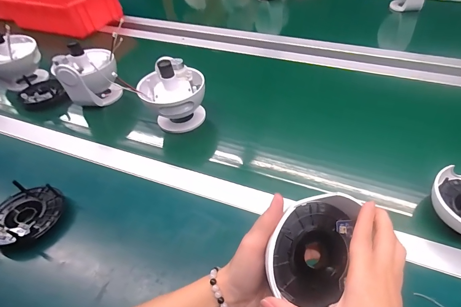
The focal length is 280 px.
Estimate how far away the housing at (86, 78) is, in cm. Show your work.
Endpoints: (51, 73), (117, 73)
True size ≈ 13.7 cm
Size in the image = 117 - 51 = 66 px
Distance = focal length * true size / size in the image = 280 * 13.7 / 66 = 58.1 cm
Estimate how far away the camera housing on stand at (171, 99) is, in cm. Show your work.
Endpoints: (171, 57), (171, 133)
True size ≈ 14.1 cm
Size in the image = 133 - 57 = 76 px
Distance = focal length * true size / size in the image = 280 * 14.1 / 76 = 51.9 cm
